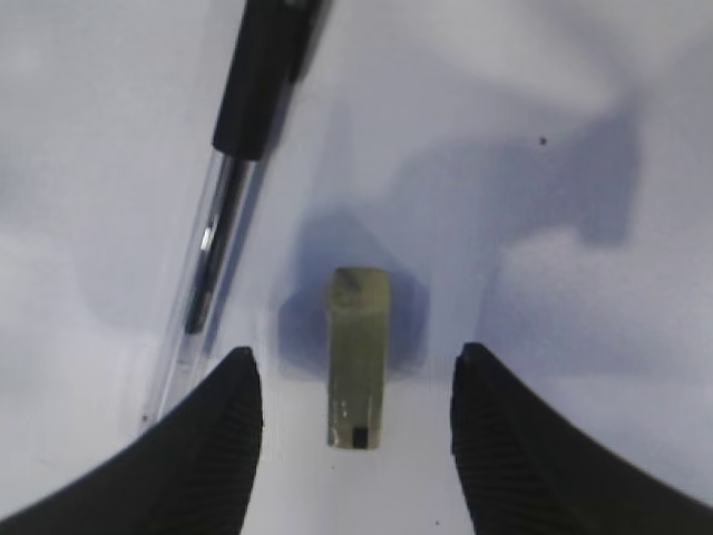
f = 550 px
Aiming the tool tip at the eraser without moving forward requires 0.1 centimeters to the right and 0.9 centimeters up.
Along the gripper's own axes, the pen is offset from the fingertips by 2.6 centimeters to the left, 3.4 centimeters up and 1.1 centimeters forward.
